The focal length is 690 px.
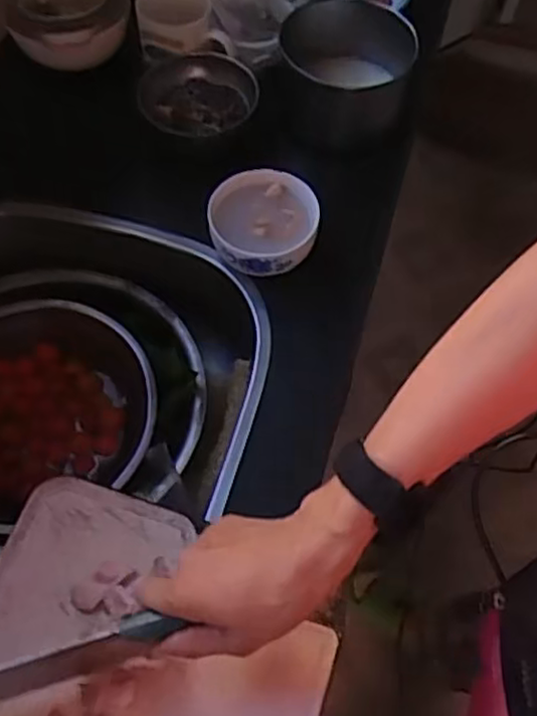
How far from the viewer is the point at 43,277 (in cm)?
73.9

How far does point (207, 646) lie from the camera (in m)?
0.428

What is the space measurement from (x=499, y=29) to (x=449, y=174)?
44.4 cm

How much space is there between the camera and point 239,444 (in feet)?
1.967

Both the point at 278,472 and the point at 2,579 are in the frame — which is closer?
the point at 2,579

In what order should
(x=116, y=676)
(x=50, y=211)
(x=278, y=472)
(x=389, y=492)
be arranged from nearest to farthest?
(x=389, y=492), (x=116, y=676), (x=278, y=472), (x=50, y=211)

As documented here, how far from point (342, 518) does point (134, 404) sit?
0.364 metres

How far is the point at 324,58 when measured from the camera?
2.558 ft

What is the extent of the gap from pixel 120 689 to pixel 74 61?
0.610m

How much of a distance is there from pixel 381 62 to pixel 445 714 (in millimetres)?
1084

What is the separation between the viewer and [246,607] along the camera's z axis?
16.12 inches

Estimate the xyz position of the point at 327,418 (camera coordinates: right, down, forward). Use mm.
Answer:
(53, 55, 624)

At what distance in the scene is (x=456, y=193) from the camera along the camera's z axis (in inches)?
72.15

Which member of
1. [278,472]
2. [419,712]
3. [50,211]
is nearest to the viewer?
[278,472]

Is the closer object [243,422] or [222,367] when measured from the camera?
[243,422]

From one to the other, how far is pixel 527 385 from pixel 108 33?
0.591 meters

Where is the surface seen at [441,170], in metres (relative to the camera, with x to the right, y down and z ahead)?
(0.478, -0.516, 1.892)

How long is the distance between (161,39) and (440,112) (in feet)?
4.417

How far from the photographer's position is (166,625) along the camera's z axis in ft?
1.426

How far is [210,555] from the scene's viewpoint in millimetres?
429

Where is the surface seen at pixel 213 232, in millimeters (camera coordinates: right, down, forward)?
(-51, -117, 648)

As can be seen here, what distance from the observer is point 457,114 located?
190.4cm

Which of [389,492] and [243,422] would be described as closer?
[389,492]
